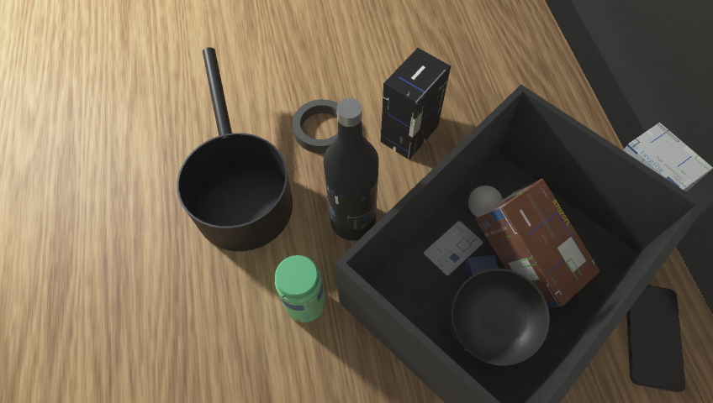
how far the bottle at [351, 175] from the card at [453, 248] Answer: about 0.255 meters
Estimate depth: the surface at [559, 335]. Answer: about 0.799 meters
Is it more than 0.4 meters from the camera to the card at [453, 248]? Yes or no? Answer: yes
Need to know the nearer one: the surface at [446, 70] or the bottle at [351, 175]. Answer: the bottle at [351, 175]
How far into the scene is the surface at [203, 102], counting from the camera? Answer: about 1.014 meters
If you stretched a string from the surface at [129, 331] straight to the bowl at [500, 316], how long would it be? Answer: about 0.552 meters
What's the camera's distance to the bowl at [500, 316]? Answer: about 0.763 meters
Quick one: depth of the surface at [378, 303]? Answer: about 0.653 meters
